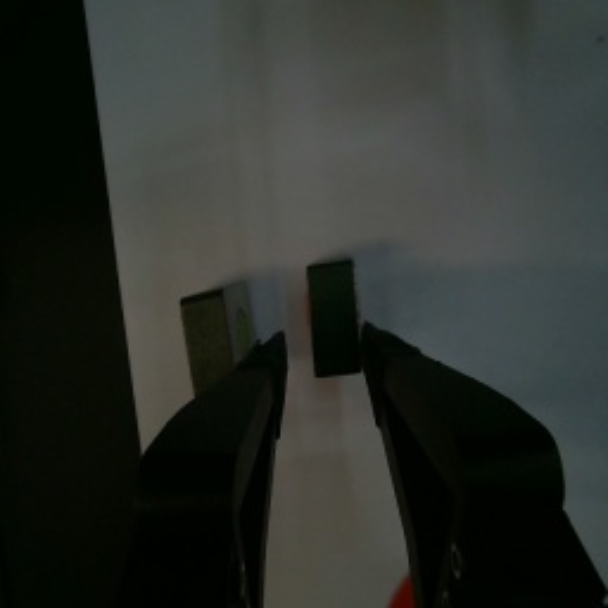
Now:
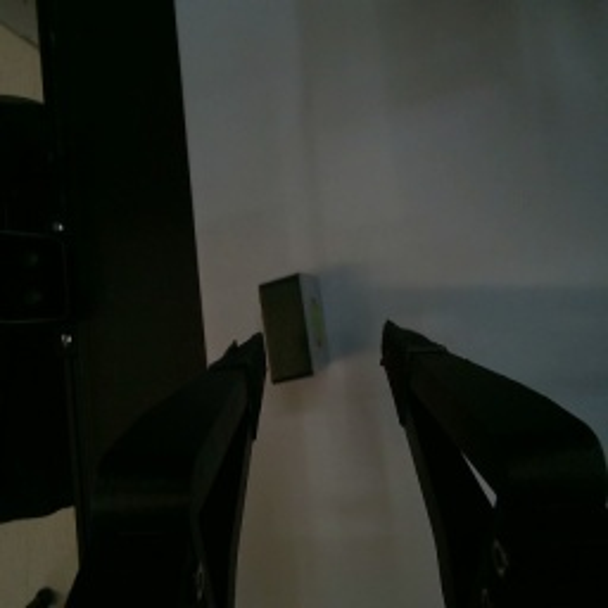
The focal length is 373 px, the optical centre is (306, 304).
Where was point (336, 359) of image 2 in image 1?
hidden
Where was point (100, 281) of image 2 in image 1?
[3, 279]
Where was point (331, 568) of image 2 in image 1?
hidden
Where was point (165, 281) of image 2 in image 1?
[79, 281]
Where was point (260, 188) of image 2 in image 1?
[182, 185]
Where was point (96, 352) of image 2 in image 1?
[3, 358]
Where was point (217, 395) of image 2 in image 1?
on the gripper
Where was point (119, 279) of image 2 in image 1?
[26, 277]
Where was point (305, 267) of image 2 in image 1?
[232, 270]
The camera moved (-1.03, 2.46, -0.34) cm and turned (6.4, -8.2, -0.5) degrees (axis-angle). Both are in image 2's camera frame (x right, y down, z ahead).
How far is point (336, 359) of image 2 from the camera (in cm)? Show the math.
Same point in image 1: hidden, so can't triangulate
Estimated depth ≈ 20.3 cm
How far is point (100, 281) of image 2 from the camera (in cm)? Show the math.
Same point in image 1: (3, 279)
Lens distortion: small
Corrected for the turn = (3, 279) rotated by (-6.4, 8.2, 0.5) degrees = (83, 319)
Shift in y = 319 - 281 = 38 px
Pixels from centre = 319 - 304 = 15 px
Depth = (focal length × move down - pixels from centre × move ahead) / shift = (373 × 2.46 - 15 × (-0.34)) / 38 = (917.58 - (-5.1)) / 38 = 922.68 / 38 = 24.3 cm
